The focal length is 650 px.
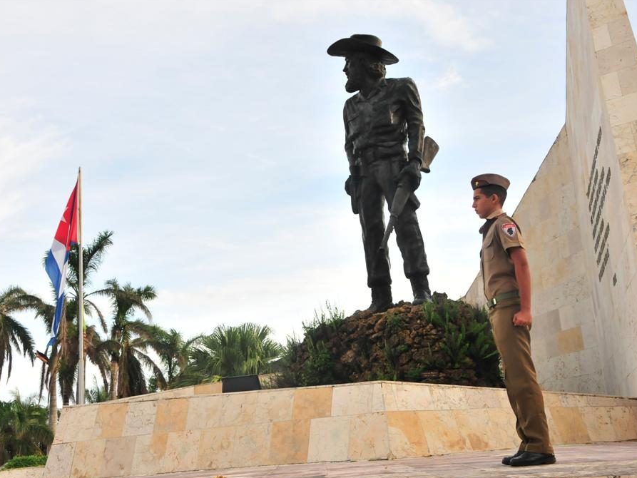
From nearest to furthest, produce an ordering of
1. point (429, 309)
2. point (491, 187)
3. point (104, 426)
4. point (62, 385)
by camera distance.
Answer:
1. point (491, 187)
2. point (104, 426)
3. point (429, 309)
4. point (62, 385)

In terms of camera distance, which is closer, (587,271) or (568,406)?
(568,406)

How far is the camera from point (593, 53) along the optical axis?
676cm

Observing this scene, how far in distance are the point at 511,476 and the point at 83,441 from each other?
179 inches

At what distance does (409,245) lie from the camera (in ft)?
25.1

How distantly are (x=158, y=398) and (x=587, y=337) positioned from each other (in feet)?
26.6

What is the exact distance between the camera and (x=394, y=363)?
6961mm

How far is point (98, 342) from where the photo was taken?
2781 cm

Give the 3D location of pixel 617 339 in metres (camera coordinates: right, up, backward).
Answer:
(3.94, -1.32, -8.51)

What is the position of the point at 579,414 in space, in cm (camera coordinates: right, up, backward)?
(276, -186, -681)

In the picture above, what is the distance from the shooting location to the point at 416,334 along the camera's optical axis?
275 inches

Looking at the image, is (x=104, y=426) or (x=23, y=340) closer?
(x=104, y=426)

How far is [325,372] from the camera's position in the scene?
7356 mm

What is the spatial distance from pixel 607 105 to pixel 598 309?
4.96 meters

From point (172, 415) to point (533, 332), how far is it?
8.80m

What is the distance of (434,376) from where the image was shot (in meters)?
6.74

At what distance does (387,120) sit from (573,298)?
5.93 m

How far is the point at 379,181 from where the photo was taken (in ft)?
25.8

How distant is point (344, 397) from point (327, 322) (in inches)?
91.2

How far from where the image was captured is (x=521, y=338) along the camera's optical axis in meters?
3.50

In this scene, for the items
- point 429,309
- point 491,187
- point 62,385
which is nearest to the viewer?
point 491,187

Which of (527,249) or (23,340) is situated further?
(23,340)

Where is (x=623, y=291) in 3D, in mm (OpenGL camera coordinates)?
(3424, -590, -7246)
